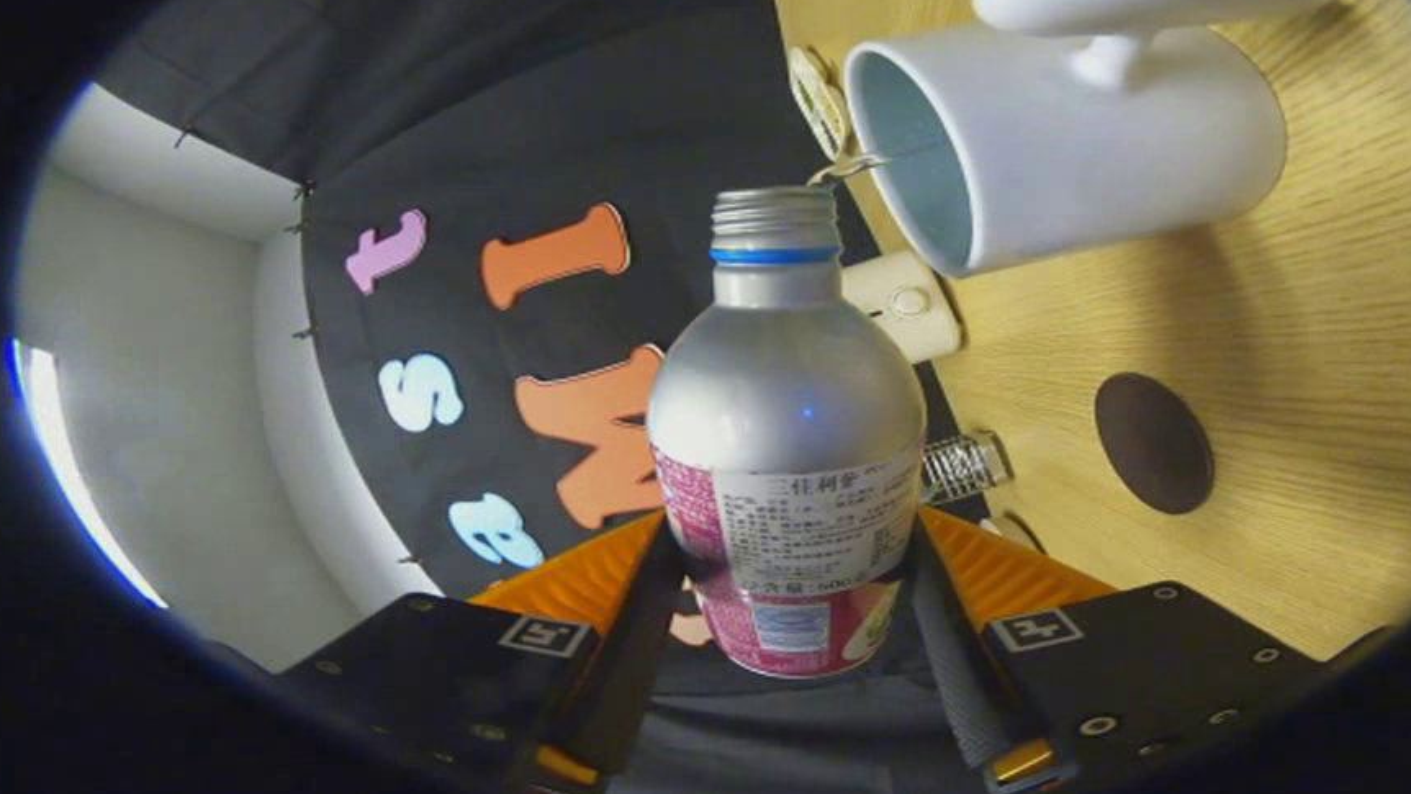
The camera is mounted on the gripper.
Splitting the picture with one vertical line so the bottle at pixel [786, 415] and the white cup land on different sides, which side gets the white cup: left or right?
right
Suppose I flip the picture like a mirror. Where does the white cup land relative to the bottle at pixel [786, 415]: right or left?
left
